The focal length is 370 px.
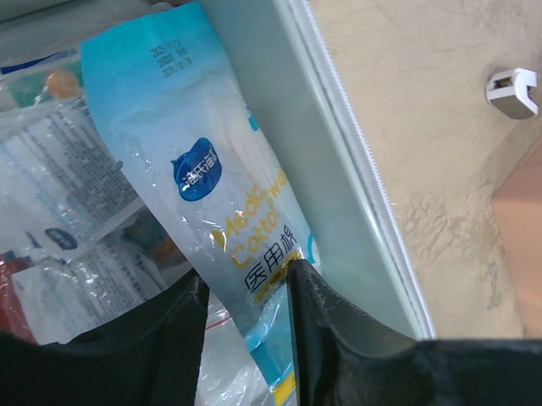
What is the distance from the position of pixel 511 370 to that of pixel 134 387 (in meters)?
0.06

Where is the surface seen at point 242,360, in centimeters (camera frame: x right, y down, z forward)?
(-1.4, 7.6, 17.5)

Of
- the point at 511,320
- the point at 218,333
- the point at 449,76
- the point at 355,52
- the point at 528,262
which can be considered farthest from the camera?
the point at 511,320

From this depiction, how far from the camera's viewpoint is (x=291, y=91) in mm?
147

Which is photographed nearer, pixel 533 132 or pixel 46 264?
pixel 46 264

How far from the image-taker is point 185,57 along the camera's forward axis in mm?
133

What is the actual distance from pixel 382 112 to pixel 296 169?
5.39 inches

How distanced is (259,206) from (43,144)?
0.08 meters

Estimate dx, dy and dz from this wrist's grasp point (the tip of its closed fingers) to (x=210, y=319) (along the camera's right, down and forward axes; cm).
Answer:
(-2.1, 2.5, 1.4)

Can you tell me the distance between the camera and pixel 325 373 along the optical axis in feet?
0.26

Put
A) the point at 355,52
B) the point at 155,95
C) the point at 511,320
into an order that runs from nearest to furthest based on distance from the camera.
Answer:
the point at 155,95
the point at 355,52
the point at 511,320

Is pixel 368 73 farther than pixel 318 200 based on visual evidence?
Yes

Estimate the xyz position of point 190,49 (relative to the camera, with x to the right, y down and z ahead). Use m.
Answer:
(-0.030, -0.057, 0.136)

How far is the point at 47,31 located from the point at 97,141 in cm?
5.6

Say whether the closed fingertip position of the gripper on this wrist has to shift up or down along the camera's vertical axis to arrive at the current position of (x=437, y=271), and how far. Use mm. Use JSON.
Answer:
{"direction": "down", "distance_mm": 36}

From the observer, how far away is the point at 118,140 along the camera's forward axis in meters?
0.11

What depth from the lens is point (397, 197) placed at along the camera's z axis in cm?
29.4

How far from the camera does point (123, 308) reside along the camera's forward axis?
145 mm

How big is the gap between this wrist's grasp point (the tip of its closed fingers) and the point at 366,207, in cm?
5.3

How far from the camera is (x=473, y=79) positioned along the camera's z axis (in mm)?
347

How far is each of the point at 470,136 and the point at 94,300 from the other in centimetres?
34.9

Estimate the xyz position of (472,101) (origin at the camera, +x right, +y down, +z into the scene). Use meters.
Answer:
(0.194, -0.098, 0.348)

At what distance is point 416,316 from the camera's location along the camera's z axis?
0.579ft

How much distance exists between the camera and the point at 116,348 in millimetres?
64

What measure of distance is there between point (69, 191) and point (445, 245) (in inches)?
12.45

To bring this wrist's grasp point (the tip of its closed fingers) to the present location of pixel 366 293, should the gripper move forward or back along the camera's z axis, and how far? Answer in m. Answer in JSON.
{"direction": "forward", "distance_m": 0.046}

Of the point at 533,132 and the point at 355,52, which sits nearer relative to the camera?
the point at 355,52
